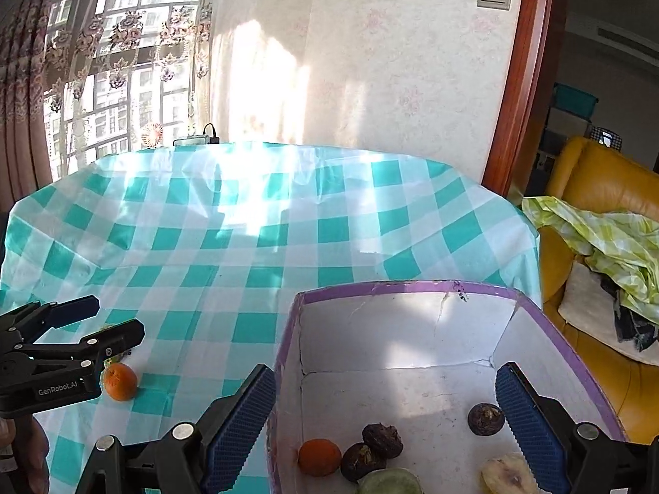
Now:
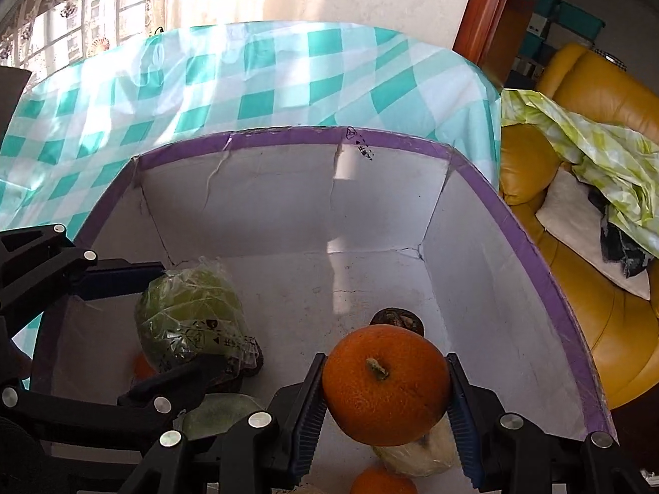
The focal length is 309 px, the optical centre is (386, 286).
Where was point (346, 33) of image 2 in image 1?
[403, 165]
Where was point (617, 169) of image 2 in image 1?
[624, 255]
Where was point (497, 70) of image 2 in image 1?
[519, 182]
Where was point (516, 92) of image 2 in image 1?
[534, 200]
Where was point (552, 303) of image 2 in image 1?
[590, 387]
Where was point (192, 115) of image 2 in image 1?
[272, 231]
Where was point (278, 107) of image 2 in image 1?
[353, 234]
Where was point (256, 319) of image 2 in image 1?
[384, 417]
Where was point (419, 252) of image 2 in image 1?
[490, 362]
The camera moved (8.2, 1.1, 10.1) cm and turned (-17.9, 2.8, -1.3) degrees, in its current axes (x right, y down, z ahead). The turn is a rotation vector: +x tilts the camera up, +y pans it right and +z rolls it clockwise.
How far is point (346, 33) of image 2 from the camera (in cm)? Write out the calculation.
Same point in image 1: (403, 165)
Lens distortion: too large to triangulate
Depth by eye ≈ 38.5 cm
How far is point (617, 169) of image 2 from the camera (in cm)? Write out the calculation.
Same point in image 1: (624, 255)
Lens distortion: too large to triangulate
Depth by eye ≈ 66.2 cm
